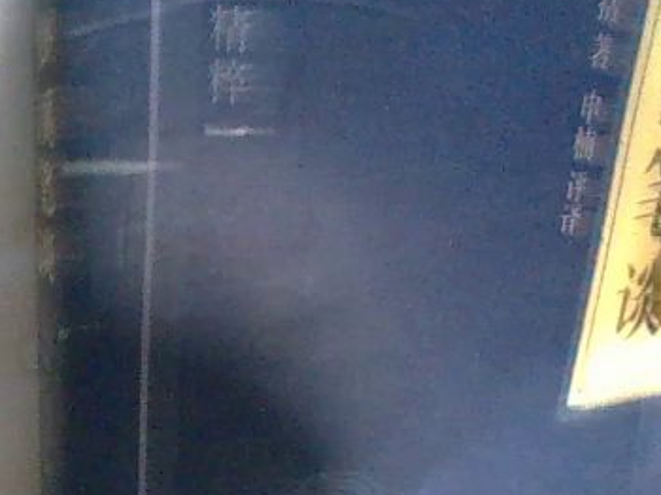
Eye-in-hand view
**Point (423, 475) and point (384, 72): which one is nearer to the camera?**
Point (384, 72).

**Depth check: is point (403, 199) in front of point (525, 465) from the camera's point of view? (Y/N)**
Y.

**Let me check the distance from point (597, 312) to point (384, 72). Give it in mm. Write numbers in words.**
Sixty-five millimetres.

